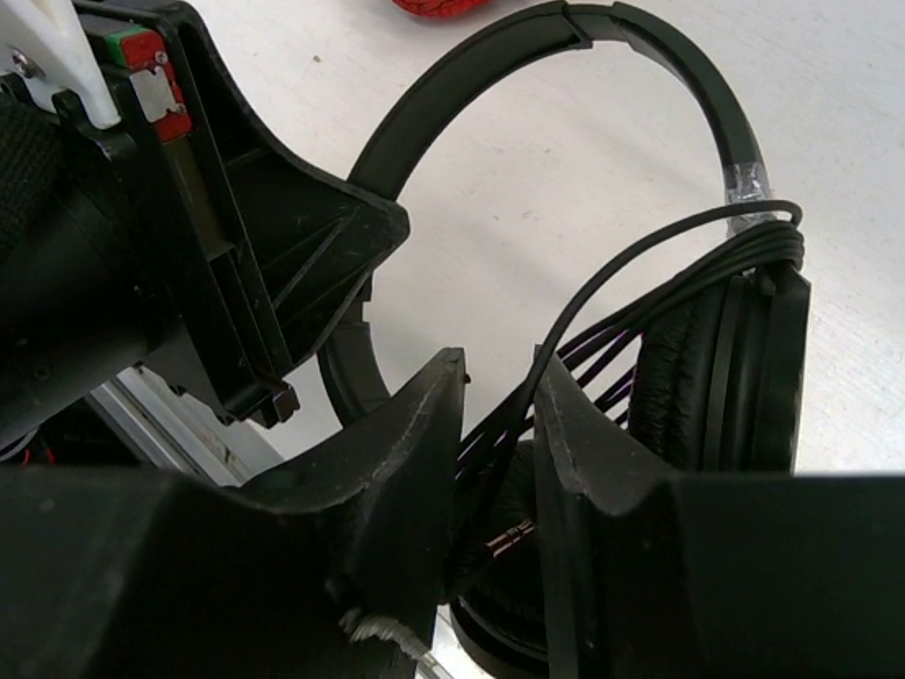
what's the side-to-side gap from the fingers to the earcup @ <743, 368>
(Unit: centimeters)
5.3 centimeters to the right
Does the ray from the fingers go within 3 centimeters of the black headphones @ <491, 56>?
yes
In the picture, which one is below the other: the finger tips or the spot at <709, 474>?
the spot at <709, 474>
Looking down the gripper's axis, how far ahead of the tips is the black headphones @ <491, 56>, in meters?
~0.104 meters
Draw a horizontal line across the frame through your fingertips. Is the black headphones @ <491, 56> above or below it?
above
